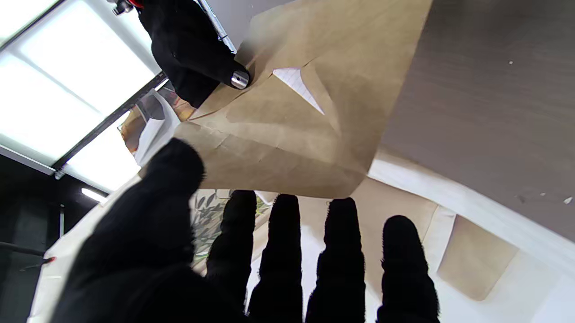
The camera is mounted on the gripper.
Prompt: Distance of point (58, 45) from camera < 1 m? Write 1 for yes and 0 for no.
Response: 0

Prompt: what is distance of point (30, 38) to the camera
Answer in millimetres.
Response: 2071 mm.

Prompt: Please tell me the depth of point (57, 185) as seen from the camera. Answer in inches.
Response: It's 102.1 in away.

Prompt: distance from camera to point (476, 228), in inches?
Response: Point (476, 228) sits about 16.4 in away.

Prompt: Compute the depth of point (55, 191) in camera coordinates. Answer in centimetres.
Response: Estimated at 259.8 cm.

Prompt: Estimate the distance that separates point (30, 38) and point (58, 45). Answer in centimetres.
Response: Straight line: 18.9 cm.

